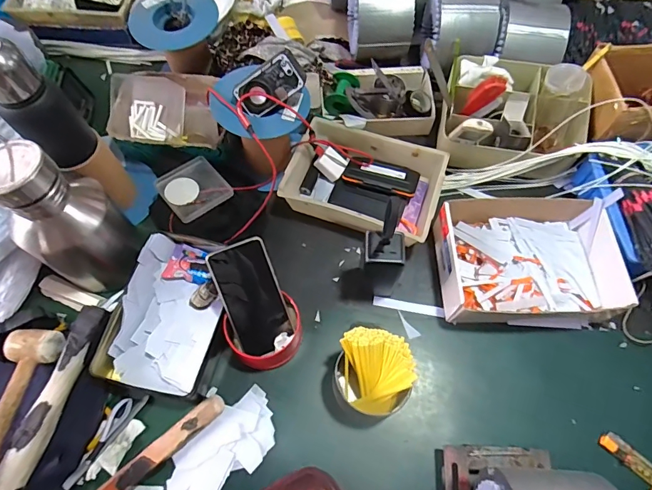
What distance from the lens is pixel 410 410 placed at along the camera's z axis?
22.60 inches

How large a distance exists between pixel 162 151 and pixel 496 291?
582 millimetres

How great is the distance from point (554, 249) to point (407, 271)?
0.233 metres

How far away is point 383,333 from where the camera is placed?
529mm

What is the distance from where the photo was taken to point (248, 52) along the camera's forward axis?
2.494 feet

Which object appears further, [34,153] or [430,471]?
[430,471]

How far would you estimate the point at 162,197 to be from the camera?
68.9 centimetres

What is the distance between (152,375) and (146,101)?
446 millimetres

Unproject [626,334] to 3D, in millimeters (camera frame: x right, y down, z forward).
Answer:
(449, 134, 618)

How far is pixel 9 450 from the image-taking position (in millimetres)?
496

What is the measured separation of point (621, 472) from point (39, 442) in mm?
740

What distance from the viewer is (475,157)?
0.760 m

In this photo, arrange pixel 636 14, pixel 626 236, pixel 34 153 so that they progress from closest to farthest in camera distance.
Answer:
1. pixel 34 153
2. pixel 626 236
3. pixel 636 14

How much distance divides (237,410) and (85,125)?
446 mm

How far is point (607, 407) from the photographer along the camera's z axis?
1.874ft

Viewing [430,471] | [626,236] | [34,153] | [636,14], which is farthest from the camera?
[636,14]

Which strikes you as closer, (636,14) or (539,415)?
(539,415)

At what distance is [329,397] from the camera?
0.580 m

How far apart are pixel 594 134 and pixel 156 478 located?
84.1 centimetres

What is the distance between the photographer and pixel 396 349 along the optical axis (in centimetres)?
52.6

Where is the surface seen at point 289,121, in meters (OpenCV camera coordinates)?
(-0.056, -0.188, 0.632)

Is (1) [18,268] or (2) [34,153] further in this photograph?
(1) [18,268]

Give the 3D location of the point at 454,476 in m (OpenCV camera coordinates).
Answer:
(0.159, 0.286, 0.511)
